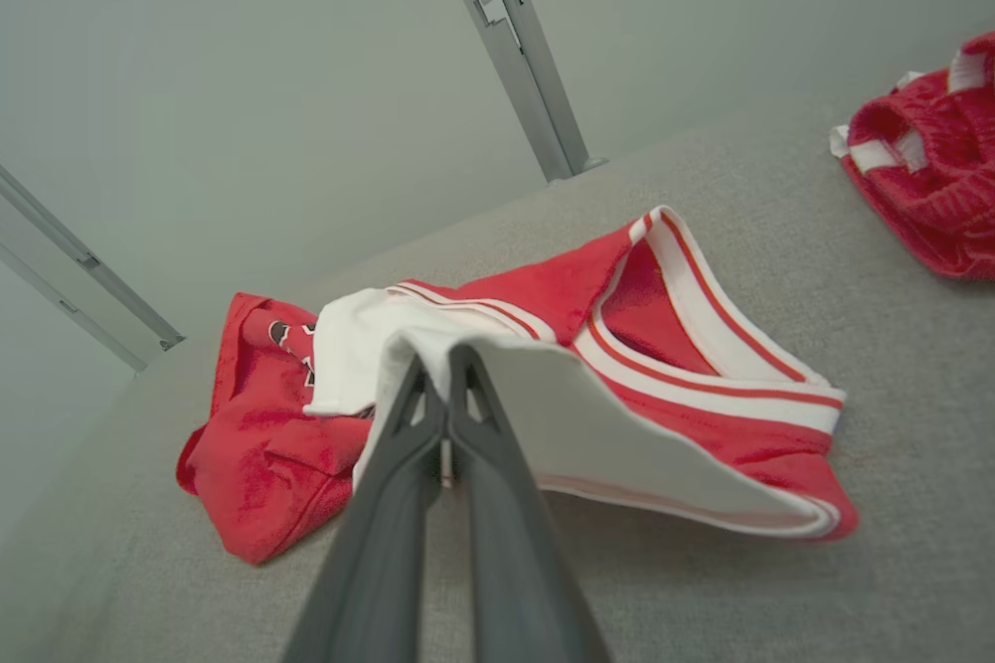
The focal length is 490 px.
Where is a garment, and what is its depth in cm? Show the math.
Pixel: (625, 305)
Endpoints: (356, 292), (843, 400)
Size in pixels = √((843 − 356)² + (400 − 292)²) = 499 px
Actual size ≈ 24.3 cm
Depth = focal length × actual size ÷ size in pixels = 490 × 24.3 ÷ 499 = 23.9 cm
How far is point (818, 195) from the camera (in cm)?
24.2
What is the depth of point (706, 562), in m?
0.16
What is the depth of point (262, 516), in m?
0.25
